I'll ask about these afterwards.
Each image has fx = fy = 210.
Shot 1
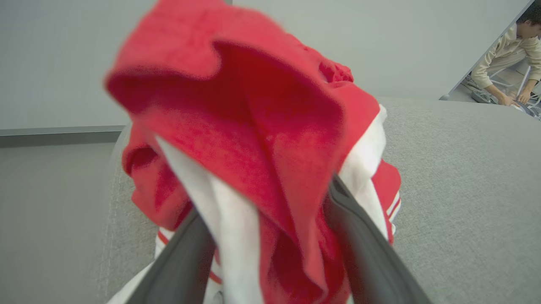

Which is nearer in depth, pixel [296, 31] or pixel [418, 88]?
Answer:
I'd say pixel [296, 31].
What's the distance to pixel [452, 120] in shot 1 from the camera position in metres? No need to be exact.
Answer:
I'd estimate 0.33 m.
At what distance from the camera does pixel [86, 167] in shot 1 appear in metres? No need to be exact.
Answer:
Around 0.52 m.
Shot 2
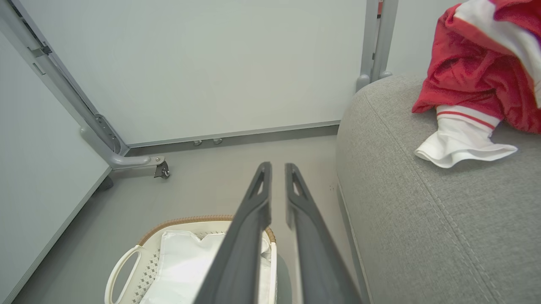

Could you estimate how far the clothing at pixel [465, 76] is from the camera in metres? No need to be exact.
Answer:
Maybe 0.21 m.
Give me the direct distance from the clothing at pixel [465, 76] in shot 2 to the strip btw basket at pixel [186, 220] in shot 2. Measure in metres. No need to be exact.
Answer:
They're about 0.51 m apart.
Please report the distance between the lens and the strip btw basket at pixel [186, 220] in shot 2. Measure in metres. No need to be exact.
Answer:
Around 0.45 m.
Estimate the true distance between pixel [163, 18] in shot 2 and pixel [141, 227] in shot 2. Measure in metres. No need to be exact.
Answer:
It's about 0.61 m.
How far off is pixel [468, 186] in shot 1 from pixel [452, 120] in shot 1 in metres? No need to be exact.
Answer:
Close to 0.16 m.
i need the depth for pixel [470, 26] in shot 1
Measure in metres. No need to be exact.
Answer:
About 0.62 m from the camera.
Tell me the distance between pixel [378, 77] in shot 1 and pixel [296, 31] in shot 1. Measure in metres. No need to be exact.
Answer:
Approximately 0.35 m.
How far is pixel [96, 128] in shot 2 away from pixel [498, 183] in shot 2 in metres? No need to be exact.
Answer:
That's roughly 1.04 m.
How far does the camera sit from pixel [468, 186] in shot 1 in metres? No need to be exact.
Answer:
Maybe 0.22 m.
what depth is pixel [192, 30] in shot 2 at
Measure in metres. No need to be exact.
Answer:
Approximately 0.58 m.
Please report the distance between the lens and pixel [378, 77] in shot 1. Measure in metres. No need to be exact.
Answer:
0.68 m.
